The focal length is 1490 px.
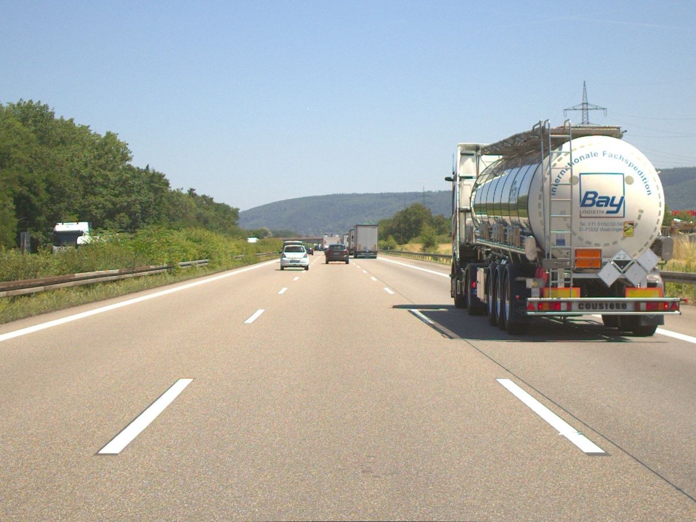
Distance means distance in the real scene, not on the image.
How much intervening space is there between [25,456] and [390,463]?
2.63 m

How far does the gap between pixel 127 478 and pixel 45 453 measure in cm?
124

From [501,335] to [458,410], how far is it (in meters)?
11.3

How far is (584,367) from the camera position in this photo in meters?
18.7

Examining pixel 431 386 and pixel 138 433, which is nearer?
pixel 138 433

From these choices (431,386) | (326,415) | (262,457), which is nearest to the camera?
(262,457)

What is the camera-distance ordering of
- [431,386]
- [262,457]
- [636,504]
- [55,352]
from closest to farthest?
[636,504], [262,457], [431,386], [55,352]

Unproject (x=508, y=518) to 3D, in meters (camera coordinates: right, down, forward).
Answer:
(0.90, 1.43, 8.33)

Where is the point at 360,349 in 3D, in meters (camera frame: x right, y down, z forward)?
(0.19, 1.25, 21.26)

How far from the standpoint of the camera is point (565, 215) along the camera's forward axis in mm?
22151

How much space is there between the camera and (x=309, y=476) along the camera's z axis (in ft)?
32.4

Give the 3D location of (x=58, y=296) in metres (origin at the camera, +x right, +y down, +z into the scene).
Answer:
(-6.52, 0.79, 33.61)

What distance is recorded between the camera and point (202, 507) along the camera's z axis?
867 centimetres

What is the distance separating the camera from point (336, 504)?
877 centimetres

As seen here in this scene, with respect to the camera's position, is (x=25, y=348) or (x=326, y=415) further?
(x=25, y=348)

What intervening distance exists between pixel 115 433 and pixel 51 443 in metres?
0.70

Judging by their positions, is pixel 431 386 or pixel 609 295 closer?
pixel 431 386

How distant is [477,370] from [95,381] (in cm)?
462

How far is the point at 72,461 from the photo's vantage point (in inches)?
411

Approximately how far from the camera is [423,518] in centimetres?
835

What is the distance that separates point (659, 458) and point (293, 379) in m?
6.82

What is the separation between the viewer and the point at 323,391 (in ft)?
50.6

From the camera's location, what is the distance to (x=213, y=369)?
1807 cm
